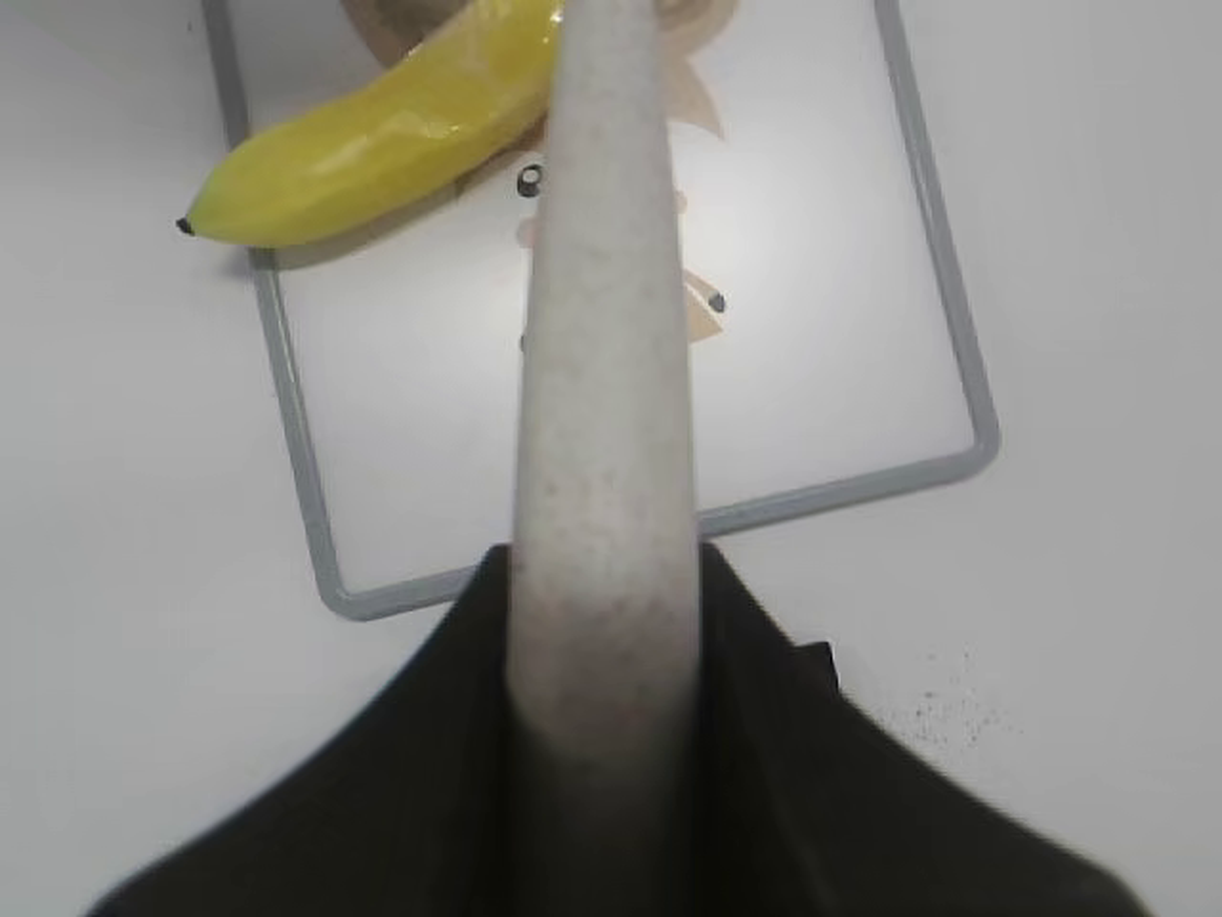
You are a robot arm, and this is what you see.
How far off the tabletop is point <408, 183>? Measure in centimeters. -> 2.3
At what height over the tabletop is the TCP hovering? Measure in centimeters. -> 18.0
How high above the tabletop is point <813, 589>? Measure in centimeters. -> 0.0
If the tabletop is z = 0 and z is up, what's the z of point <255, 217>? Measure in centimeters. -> 3.1
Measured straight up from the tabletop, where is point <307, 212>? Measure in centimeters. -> 2.9
